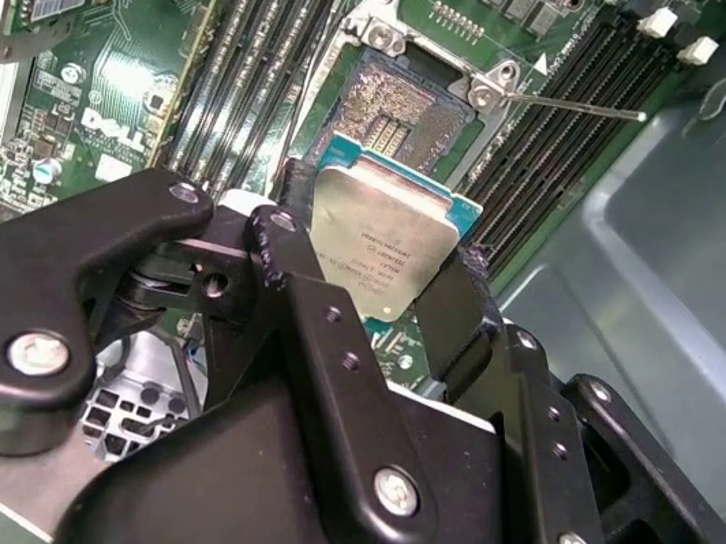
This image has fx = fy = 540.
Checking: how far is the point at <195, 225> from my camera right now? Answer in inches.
3.9 in.
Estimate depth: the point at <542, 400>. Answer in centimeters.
9.8 cm.
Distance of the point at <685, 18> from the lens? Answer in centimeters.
20.0 cm.
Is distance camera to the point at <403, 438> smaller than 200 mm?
Yes.
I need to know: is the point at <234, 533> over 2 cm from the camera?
Yes.
